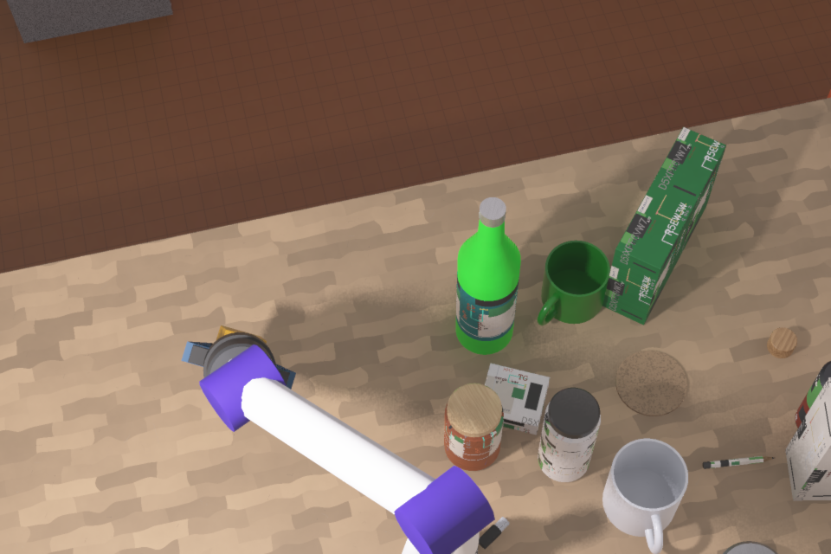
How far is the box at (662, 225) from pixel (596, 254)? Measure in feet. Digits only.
0.4
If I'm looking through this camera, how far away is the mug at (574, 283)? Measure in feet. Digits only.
6.0
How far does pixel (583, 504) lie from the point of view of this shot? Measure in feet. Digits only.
5.5
